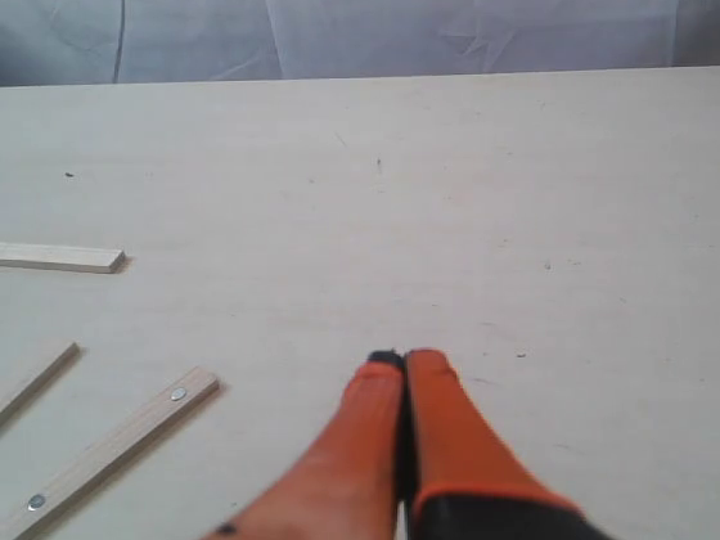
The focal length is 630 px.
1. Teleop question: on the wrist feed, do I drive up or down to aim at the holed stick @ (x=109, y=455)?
down
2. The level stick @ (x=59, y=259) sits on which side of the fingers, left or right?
left
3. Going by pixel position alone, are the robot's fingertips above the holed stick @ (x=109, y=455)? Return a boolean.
true
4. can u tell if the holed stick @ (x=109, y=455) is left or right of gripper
left
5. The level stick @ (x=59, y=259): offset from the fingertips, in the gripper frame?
0.235 meters left, 0.100 meters down and 0.304 meters forward
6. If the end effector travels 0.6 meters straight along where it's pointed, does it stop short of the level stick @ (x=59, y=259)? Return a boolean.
false
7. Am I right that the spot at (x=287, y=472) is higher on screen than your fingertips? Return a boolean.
false
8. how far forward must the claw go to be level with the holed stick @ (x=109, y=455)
approximately 0.155 meters
